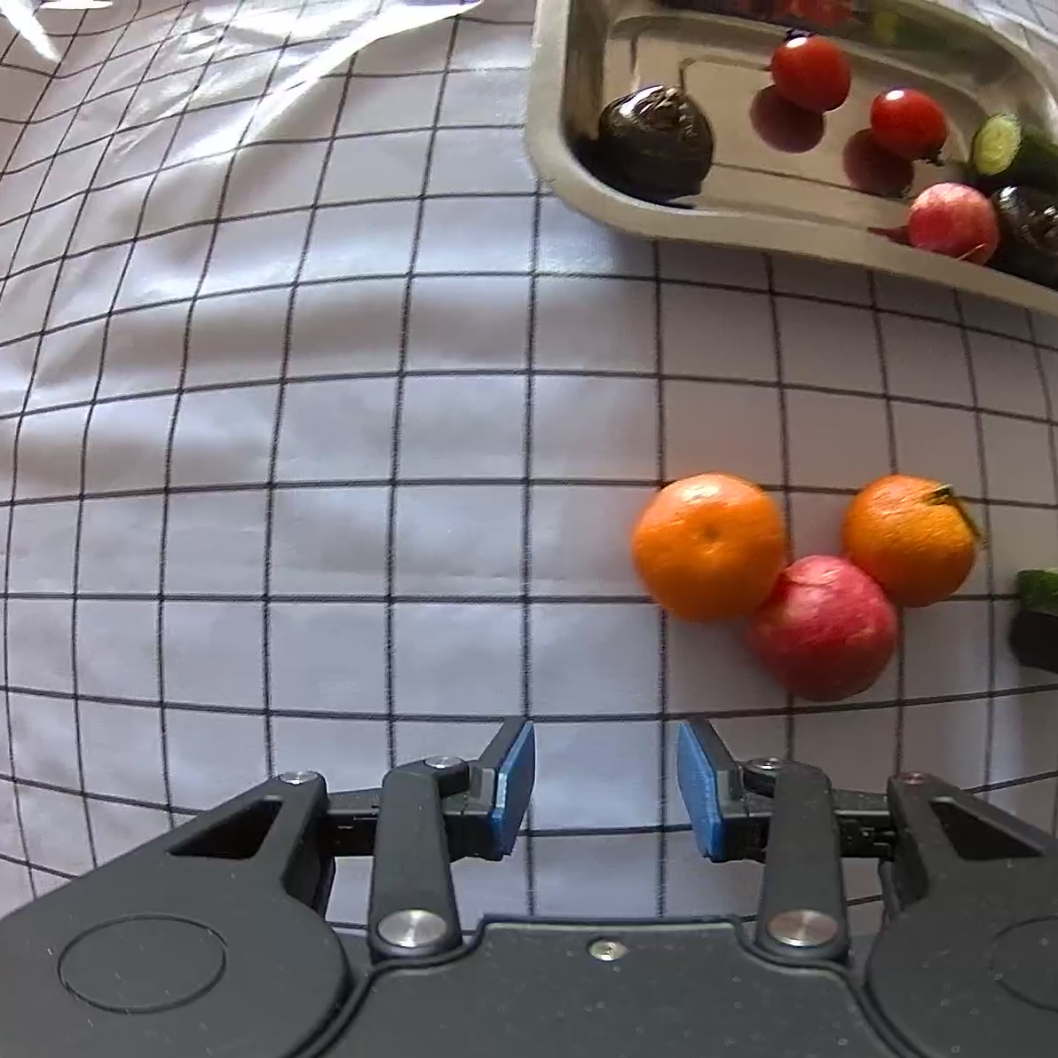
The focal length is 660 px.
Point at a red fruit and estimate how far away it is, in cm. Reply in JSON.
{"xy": [824, 635], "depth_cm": 17.1}
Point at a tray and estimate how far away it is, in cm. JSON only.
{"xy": [596, 50], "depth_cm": 20.7}
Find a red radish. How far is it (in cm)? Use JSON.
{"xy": [951, 218], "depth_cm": 19.0}
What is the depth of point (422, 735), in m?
0.190
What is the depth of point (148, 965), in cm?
4.5
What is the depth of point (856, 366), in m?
0.214
